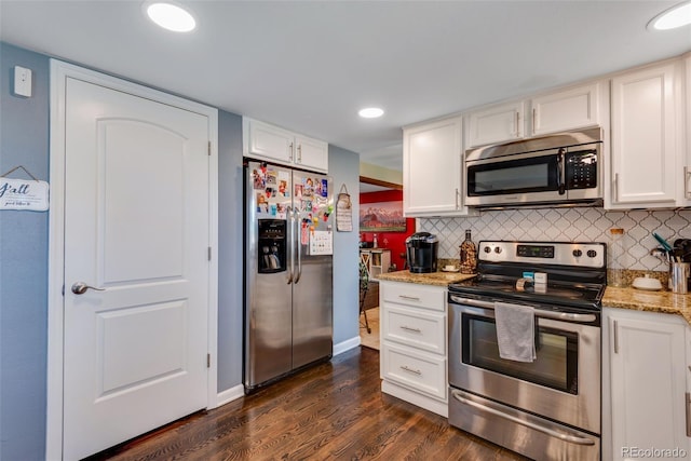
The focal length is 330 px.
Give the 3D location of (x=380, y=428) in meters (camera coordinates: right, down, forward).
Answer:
(0.23, 1.28, 2.14)

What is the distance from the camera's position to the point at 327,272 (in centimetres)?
318

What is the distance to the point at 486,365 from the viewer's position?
80.8 inches

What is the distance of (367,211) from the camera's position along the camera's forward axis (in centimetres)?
803

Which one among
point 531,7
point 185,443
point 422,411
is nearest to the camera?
point 531,7

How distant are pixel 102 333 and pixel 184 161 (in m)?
1.14

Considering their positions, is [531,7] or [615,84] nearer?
[531,7]

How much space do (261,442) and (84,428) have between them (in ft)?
3.16

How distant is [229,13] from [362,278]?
332 centimetres

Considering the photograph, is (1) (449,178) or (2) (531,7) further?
(1) (449,178)

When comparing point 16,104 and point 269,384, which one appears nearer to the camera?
point 16,104

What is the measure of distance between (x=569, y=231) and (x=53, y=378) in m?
3.22

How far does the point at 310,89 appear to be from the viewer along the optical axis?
208 centimetres

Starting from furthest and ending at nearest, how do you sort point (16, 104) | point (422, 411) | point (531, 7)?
point (422, 411) → point (16, 104) → point (531, 7)

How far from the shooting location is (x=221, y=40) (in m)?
1.56

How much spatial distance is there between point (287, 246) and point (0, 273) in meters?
1.69

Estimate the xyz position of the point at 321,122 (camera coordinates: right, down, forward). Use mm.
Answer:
(-198, -878, 2688)

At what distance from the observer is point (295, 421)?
7.24 ft

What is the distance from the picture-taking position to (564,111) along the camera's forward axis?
206 cm

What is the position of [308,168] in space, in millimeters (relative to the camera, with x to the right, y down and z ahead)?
(-347, -573, 3078)

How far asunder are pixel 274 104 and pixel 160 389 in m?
2.03

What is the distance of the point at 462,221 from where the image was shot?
2.83 meters

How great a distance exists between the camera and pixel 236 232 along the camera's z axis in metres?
2.56
